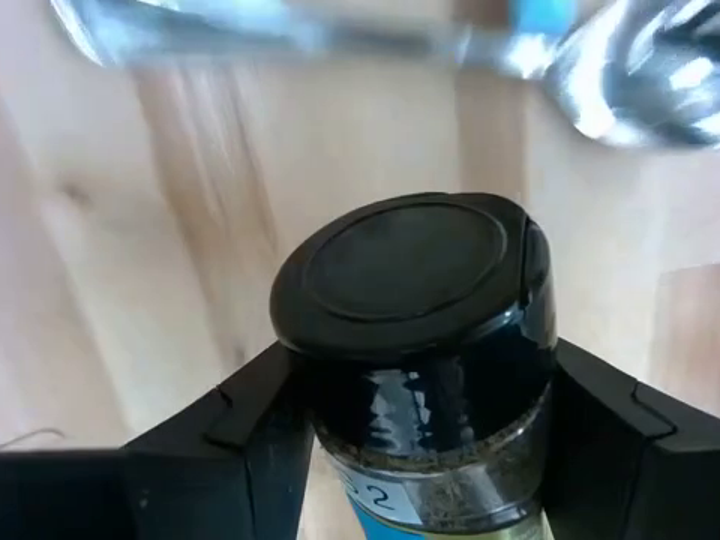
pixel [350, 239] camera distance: 8.5 centimetres
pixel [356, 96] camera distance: 12.8 centimetres
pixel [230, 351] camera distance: 15.2 centimetres
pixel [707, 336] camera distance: 16.6 centimetres
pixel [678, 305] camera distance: 16.0 centimetres
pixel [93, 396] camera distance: 15.3 centimetres
